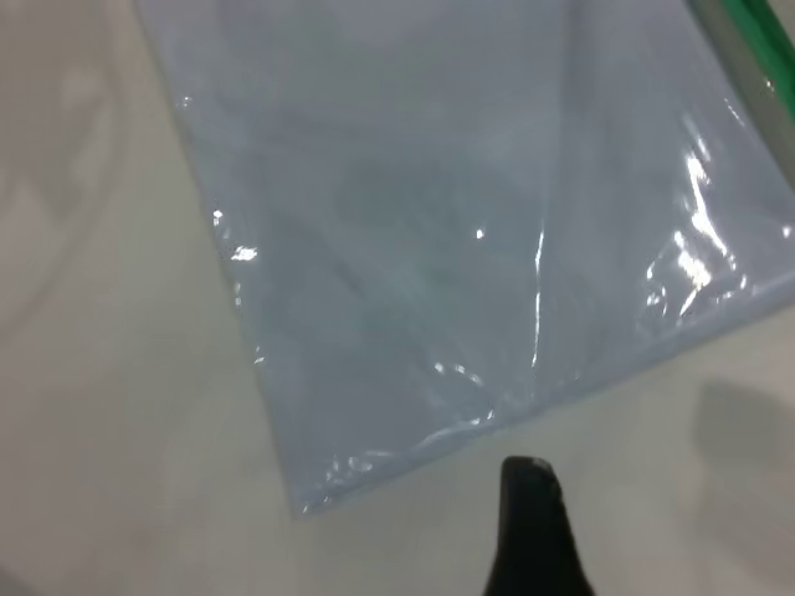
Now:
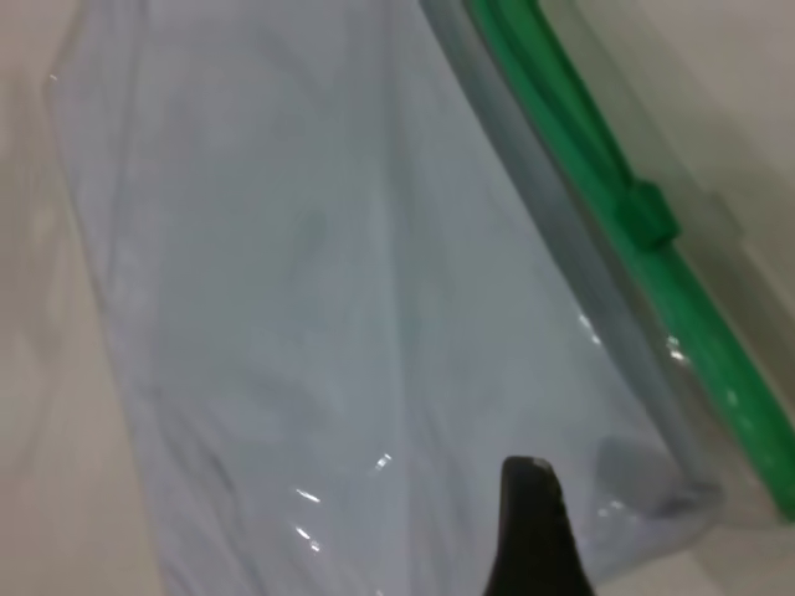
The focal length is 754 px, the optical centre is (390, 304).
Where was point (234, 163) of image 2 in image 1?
[371, 36]
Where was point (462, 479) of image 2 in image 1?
[590, 291]
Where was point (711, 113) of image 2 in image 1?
out of view
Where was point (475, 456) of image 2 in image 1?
[604, 274]
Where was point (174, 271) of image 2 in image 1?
[284, 124]
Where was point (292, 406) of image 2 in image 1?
[419, 241]
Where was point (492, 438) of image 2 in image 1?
[621, 262]
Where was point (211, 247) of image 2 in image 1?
[335, 107]
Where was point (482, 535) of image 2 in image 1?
[603, 329]
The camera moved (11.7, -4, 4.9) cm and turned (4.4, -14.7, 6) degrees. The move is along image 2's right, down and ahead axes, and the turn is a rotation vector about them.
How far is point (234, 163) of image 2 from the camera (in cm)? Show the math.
In image 1: (371, 36)
Lens distortion: small
Without the rotation = (371, 36) rotated by (-4.4, 14.7, -6) degrees = (540, 88)
Parallax in x = 540 − 234 = 306 px
Pixels from centre = 540 − 390 = 150 px
Depth = (focal length × move right − pixels from centre × move ahead) ÷ parallax = (754 × 11.7 − 150 × 4.9) ÷ 306 = (8821.8 − 735) ÷ 306 = 8086.8 ÷ 306 = 26.4 cm
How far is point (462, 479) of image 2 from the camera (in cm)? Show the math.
In image 1: (590, 291)
Lens distortion: small
Without the rotation = (590, 291) rotated by (-4.4, 14.7, -6) degrees = (818, 317)
Parallax in x = 818 − 462 = 356 px
Pixels from centre = 818 − 390 = 428 px
Depth = (focal length × move right − pixels from centre × move ahead) ÷ parallax = (754 × 11.7 − 428 × 4.9) ÷ 356 = (8821.8 − 2097.2) ÷ 356 = 6724.6 ÷ 356 = 18.9 cm
